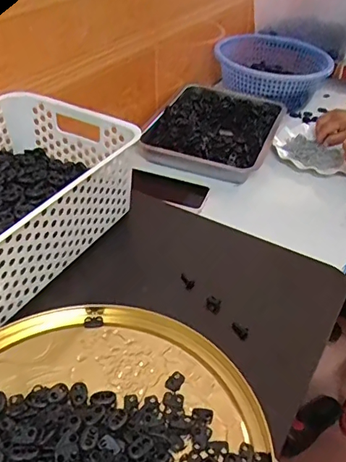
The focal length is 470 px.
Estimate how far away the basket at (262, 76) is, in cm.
115.5
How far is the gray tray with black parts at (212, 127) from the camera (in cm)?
97.4
